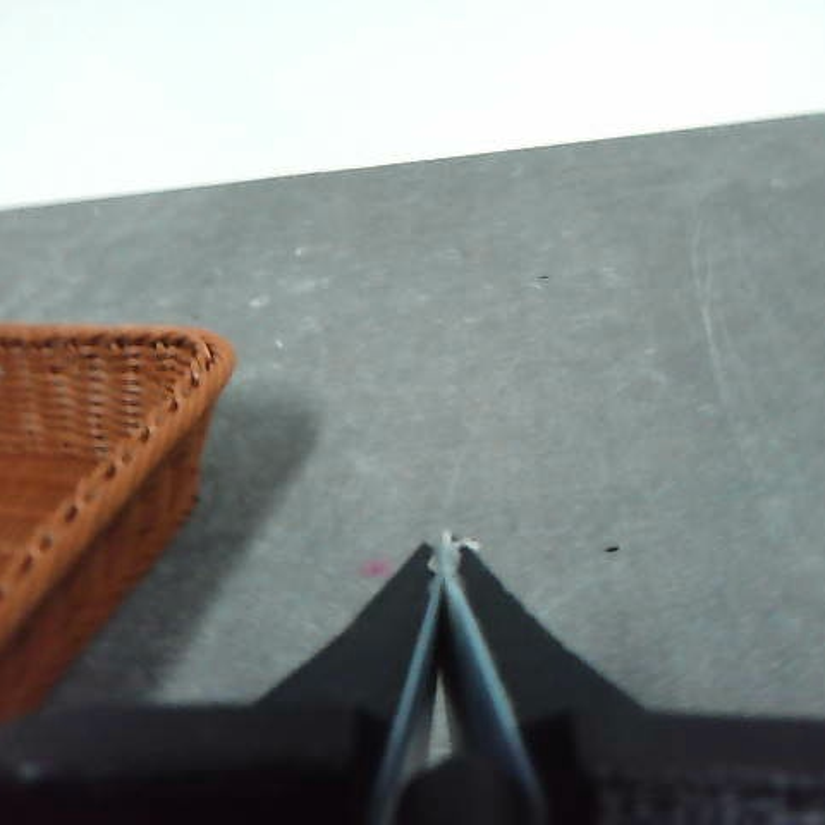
<question>Horizontal alignment with the basket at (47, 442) requires moving which way, left or right?</question>
<answer>Left, judging by the image.</answer>
<question>What forward advance puts the fingertips level with the basket in cm?</question>
<answer>The basket is 22.4 cm ahead.</answer>
